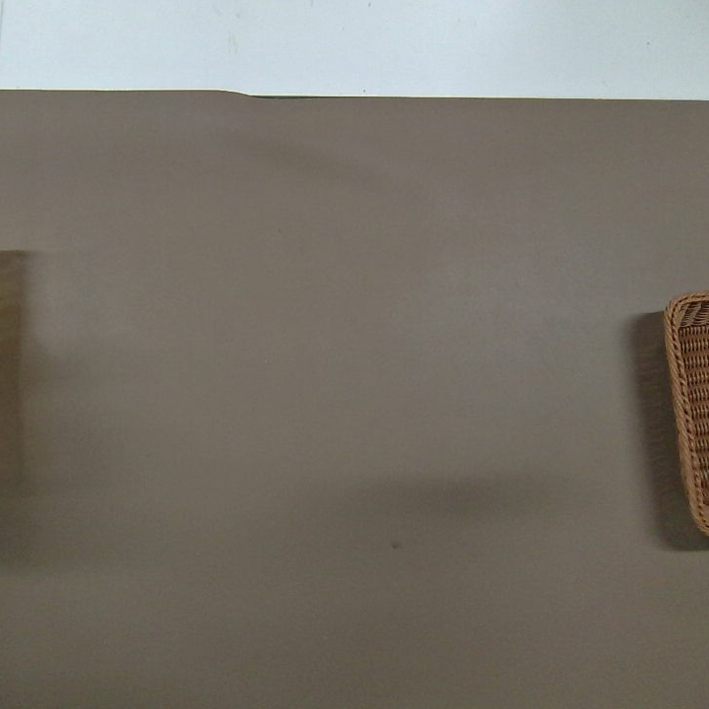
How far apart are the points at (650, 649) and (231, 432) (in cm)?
58.6
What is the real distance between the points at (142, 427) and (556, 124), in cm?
69.6
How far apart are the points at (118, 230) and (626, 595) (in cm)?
80.3
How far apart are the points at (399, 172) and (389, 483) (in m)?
0.415
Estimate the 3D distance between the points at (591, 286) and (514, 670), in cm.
50.1
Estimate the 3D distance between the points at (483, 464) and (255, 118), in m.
0.549
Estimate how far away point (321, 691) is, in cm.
82.4
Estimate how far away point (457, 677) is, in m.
0.828
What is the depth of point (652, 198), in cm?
91.9
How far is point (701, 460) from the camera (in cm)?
82.7
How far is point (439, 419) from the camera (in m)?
0.866
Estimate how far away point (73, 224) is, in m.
0.901
